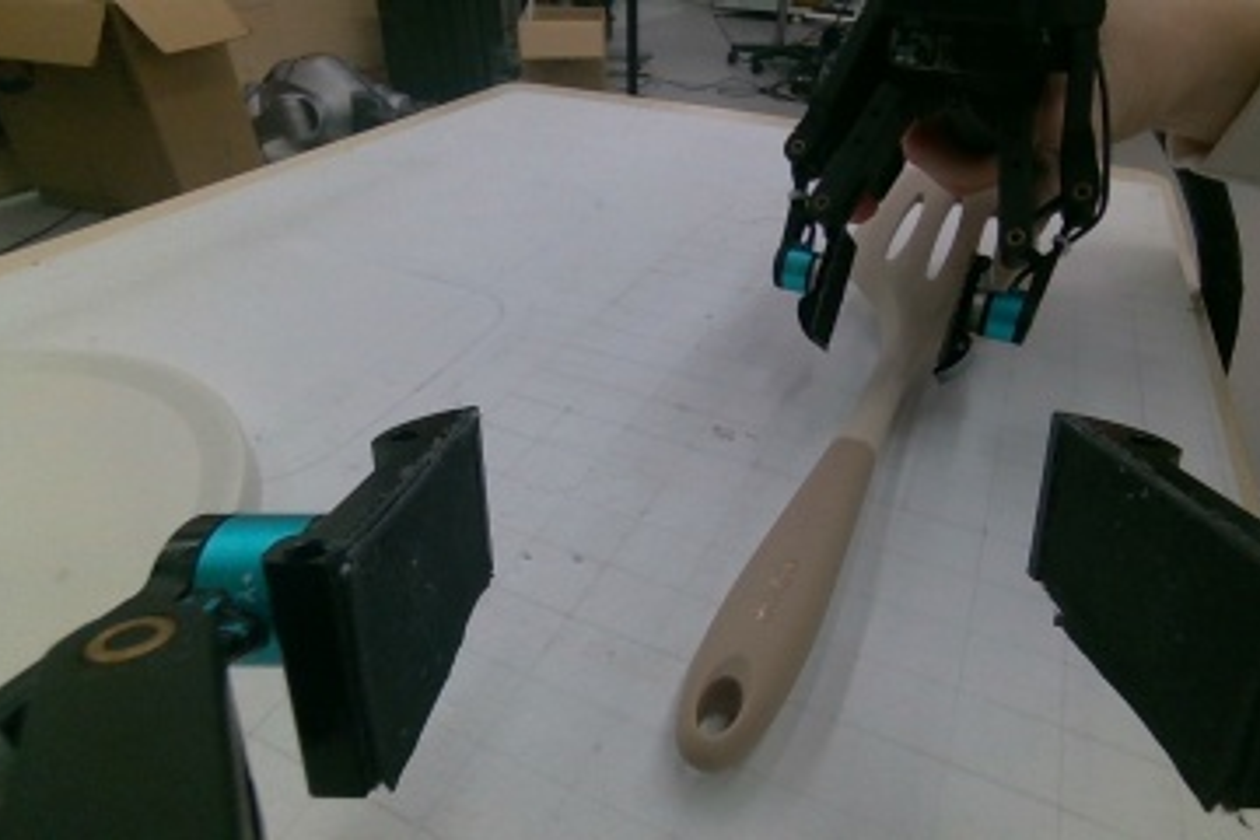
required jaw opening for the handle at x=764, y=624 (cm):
2.1
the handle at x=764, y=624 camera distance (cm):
17.3
